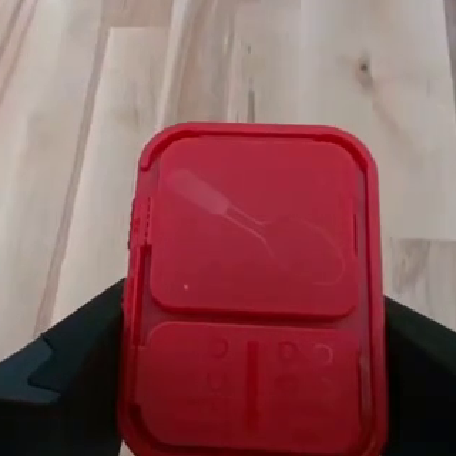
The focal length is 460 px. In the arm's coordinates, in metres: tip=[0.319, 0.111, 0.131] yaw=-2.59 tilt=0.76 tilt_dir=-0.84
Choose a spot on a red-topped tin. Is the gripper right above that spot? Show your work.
Red-topped tin: at (252, 396)
Where the gripper would land: (244, 300)
Offset right in the image ≈ 0.003 m
Offset up in the image ≈ -0.022 m
Image right, in the arm's axes = (cos(yaw), sin(yaw)) = (cos(-2.59), sin(-2.59)) = (-0.852, -0.524)
Image up, in the arm's axes = (-sin(yaw), cos(yaw)) = (0.524, -0.852)
Move = offset right * image right + offset up * image up = 0.003 * (-0.852, -0.524) + (-0.022) * (0.524, -0.852) = (-0.014, 0.017) m
Goal = tip + move = (0.319, 0.111) + (-0.014, 0.017) = (0.305, 0.128) m
Distance to move = sqrt((-0.014)^2 + 0.017^2) = 0.022 m
Lined up (within 0.02 m)? 0.022 >= 0.02, so no
